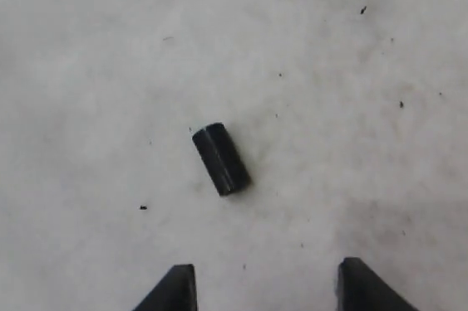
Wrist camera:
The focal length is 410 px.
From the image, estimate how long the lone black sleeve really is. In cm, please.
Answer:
4.0 centimetres
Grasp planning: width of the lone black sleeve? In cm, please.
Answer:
1.9 centimetres
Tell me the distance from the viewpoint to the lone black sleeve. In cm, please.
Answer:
21.9 centimetres
